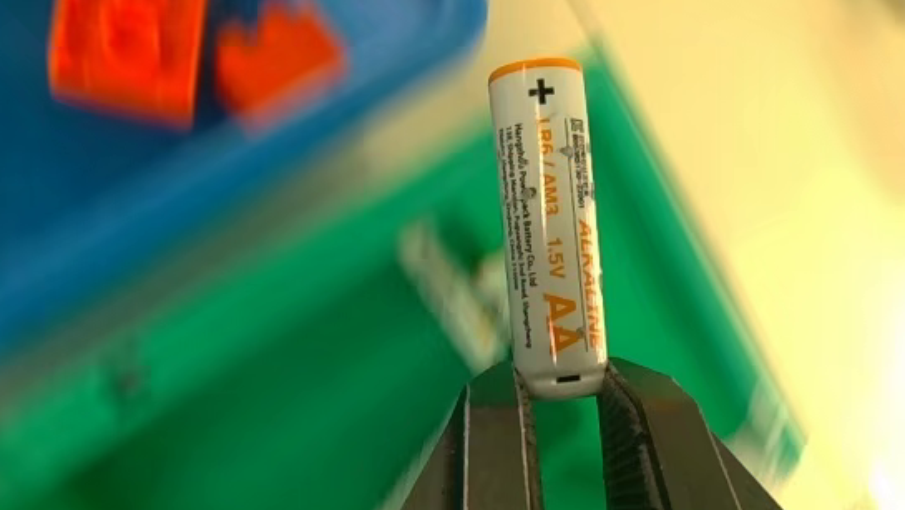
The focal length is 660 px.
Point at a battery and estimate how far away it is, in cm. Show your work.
Pixel: (533, 93)
Opposite edges: (534, 60), (565, 398)
Size in the image = √((565 − 534)² + (398 − 60)²) = 339 px
Actual size ≈ 4.8 cm
Distance from the camera = focal length × actual size ÷ size in the image = 660 × 4.8 ÷ 339 = 9.3 cm
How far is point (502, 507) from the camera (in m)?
0.064
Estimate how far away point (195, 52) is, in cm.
16.1
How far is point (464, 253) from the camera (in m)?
0.196
